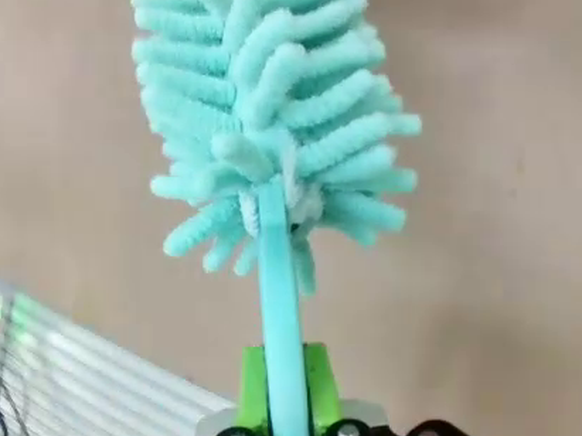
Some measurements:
the surface at (x=123, y=435) distance from lens: 678 mm.
camera-to-surface at (x=53, y=119) distance: 534 mm.
depth reading for the surface at (x=448, y=337): 415 mm.
depth to the surface at (x=397, y=65): 422 mm.
sensor-to-surface at (x=133, y=208) distance: 503 mm.
estimated 3D distance, the surface at (x=133, y=208) to the surface at (x=53, y=119): 154 mm.
Euclidean the surface at (x=105, y=356)–the surface at (x=397, y=65): 550 mm.
